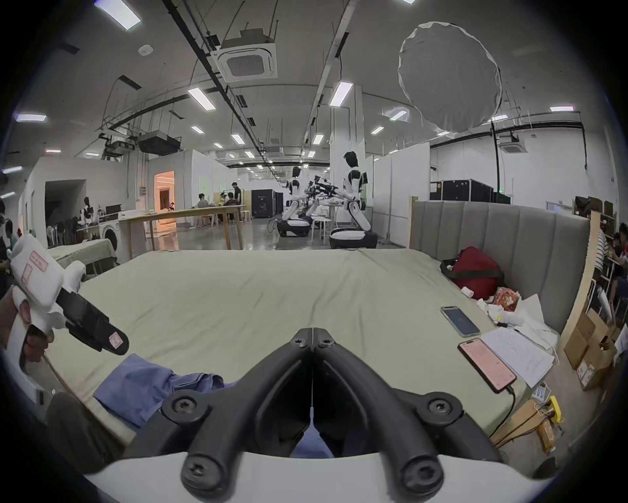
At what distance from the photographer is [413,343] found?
0.35m

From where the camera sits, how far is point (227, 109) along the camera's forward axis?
484.7 cm

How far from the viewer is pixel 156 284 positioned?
59.4 centimetres

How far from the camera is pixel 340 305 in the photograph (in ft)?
1.73

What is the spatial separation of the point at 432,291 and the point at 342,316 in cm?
37.5

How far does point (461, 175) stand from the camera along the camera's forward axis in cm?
521.3

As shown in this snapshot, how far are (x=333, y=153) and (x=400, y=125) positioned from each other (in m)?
3.66

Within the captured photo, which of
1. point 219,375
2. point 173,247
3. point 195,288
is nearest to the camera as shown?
point 219,375

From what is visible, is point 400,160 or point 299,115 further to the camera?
point 299,115

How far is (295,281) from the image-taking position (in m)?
0.70

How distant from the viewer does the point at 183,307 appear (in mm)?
462

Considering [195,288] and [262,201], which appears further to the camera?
[262,201]

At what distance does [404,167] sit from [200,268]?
3.23m

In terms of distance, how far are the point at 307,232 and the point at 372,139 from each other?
583.4 centimetres

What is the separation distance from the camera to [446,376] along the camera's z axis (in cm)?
24.2

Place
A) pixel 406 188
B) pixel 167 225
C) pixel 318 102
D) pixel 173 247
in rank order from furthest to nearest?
1. pixel 167 225
2. pixel 318 102
3. pixel 173 247
4. pixel 406 188

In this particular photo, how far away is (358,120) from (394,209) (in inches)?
161.24

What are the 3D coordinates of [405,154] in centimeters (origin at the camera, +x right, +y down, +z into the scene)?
(154.9, -165.3, 263.7)

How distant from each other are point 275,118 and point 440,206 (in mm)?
7766

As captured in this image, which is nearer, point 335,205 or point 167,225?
point 335,205

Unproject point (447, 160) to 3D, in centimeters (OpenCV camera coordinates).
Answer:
(551.3, -376.2, 581.1)

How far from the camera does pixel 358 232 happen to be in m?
2.65

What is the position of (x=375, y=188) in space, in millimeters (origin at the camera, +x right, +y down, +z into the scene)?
(1339, -1380, 3787)
